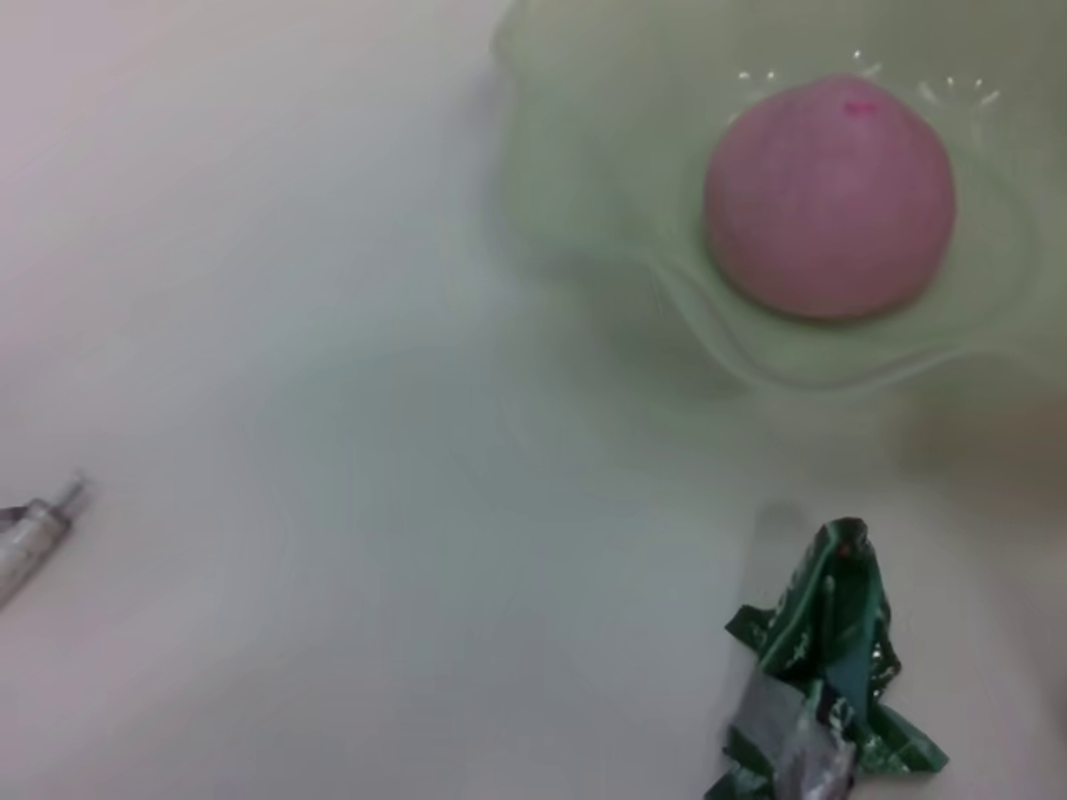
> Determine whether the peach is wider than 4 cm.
Yep
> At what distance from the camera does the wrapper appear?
Approximately 20.3 cm
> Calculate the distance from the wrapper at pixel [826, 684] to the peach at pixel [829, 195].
Approximately 11.8 cm
